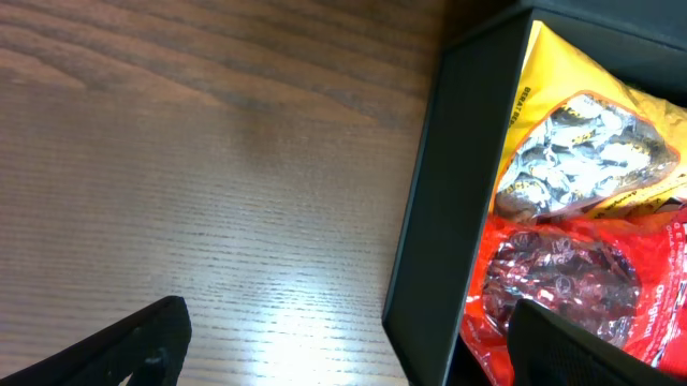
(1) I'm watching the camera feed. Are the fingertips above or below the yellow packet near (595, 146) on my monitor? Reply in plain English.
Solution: In the 2D image, the fingertips are below the yellow packet near (595, 146).
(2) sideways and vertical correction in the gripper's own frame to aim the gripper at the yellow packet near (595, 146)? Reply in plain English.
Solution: To center the yellow packet near (595, 146) on the tool axis, the gripper moves 118 millimeters to the right and 20 millimeters up.
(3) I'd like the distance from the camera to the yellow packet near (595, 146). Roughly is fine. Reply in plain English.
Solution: Estimated at 163 millimeters.
